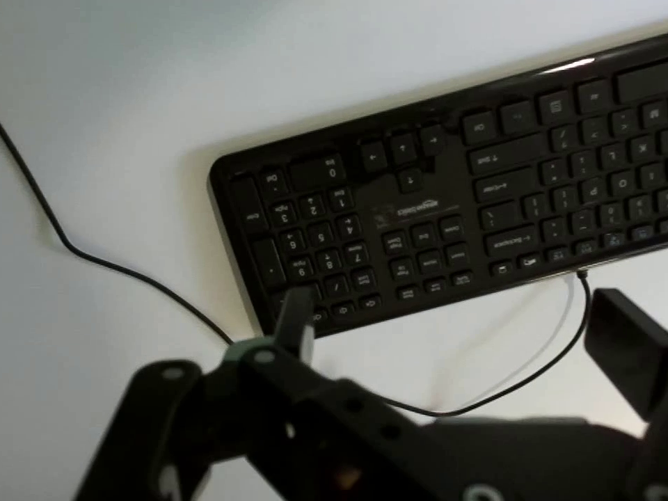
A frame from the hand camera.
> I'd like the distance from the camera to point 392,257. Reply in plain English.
About 13.3 inches from the camera.
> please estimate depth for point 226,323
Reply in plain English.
14.7 inches.
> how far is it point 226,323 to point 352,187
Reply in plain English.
5.5 inches
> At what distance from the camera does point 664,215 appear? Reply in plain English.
Approximately 13.0 inches.
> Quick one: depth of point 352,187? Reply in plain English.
Its depth is about 12.6 inches.
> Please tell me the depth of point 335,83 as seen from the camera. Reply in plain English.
I'd say 12.3 inches.
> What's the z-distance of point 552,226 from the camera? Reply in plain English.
Estimated at 12.9 inches.
